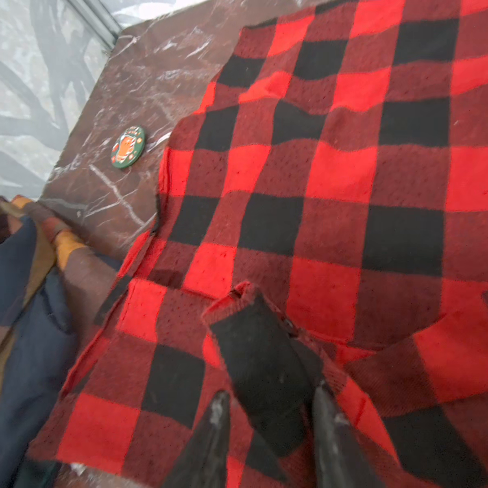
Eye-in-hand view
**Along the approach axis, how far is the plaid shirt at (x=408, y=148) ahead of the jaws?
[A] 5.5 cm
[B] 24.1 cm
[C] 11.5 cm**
[C]

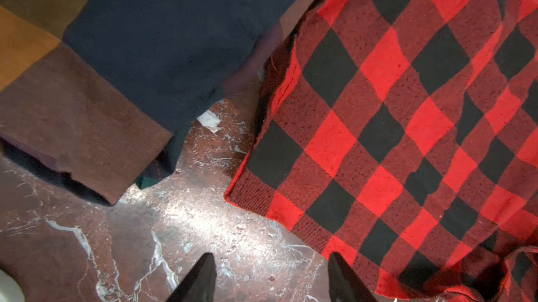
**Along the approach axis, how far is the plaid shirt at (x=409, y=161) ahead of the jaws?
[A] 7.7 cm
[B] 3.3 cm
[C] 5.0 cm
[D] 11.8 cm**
[D]

